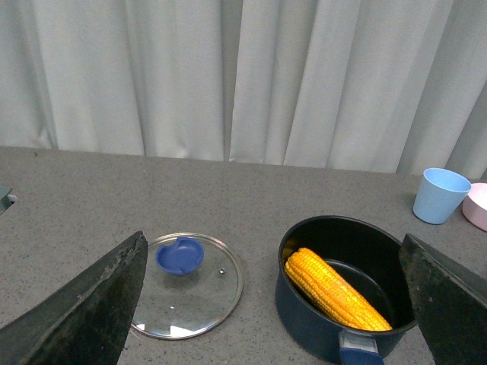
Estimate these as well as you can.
<question>the depth at the cup? Report lengths in centimeters.</question>
<answer>51.4 centimeters</answer>
<question>Report the longest visible dimension of the cup. Report lengths in centimeters.</question>
<answer>10.3 centimeters</answer>
<question>The pot or the corn, farther from camera?</question>
<answer>the pot</answer>
